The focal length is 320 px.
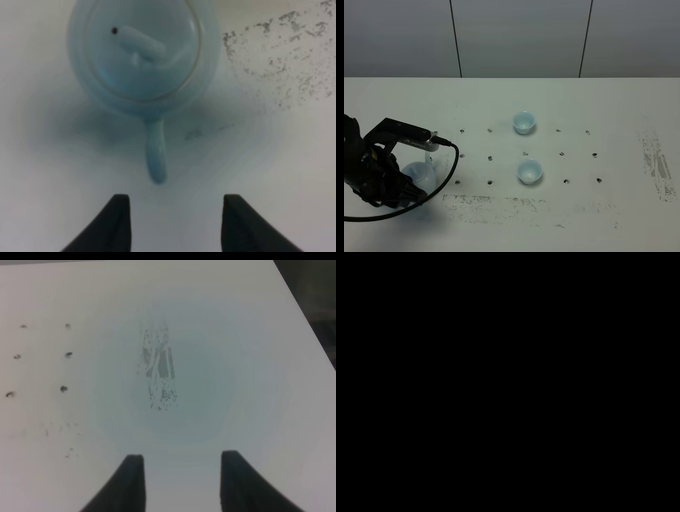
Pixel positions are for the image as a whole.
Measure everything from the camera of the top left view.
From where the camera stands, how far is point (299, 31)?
199mm

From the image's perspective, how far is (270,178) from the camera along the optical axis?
219 mm

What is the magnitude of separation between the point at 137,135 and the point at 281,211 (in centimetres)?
11.3

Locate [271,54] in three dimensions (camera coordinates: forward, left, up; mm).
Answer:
(202, -65, 45)

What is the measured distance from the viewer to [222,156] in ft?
0.712

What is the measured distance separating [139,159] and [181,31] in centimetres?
8.8

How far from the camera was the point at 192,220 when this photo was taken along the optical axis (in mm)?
227

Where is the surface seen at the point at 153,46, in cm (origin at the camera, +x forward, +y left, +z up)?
(19.6, 0.9, 4.8)

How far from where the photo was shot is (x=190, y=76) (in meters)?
0.206

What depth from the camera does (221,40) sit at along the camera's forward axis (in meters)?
0.201

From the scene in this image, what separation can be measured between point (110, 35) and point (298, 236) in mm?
187

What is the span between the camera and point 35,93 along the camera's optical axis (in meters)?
0.210

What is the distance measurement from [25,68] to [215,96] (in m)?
0.124

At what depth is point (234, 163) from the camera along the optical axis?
8.57 inches
